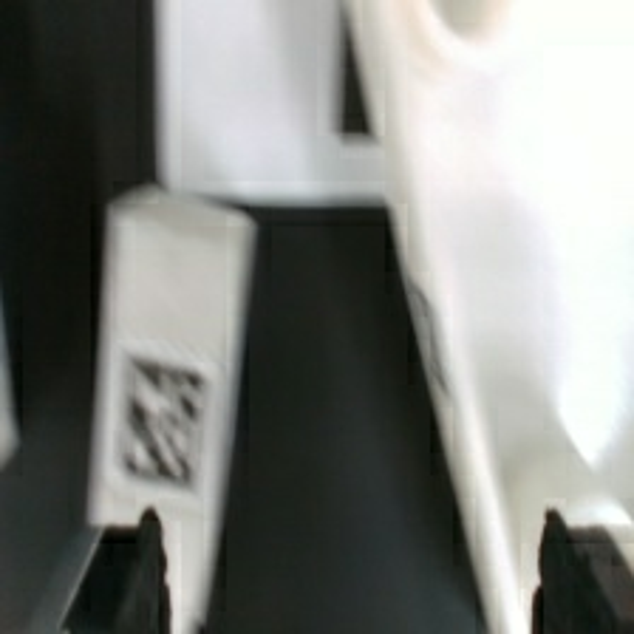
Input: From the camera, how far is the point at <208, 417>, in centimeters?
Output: About 12.0 cm.
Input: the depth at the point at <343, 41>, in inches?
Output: Roughly 5.2 in.
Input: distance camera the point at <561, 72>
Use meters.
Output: Looks like 0.137 m.
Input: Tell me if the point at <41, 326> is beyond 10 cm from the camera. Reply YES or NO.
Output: YES
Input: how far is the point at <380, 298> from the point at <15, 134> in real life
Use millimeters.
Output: My estimate is 113 mm.
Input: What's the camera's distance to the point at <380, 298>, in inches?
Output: It's about 5.7 in away.
